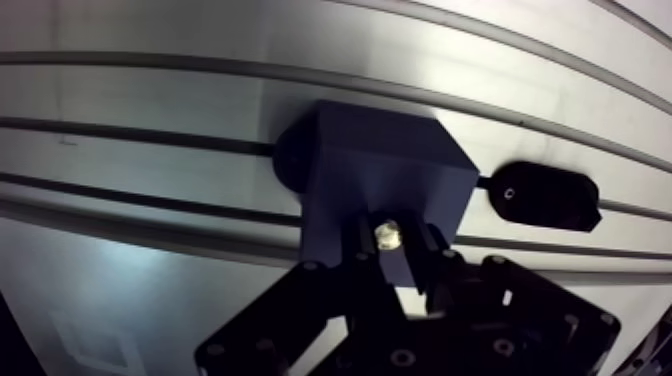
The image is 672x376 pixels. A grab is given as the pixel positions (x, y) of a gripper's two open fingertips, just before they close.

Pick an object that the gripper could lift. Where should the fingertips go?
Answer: [[542, 232], [568, 155]]

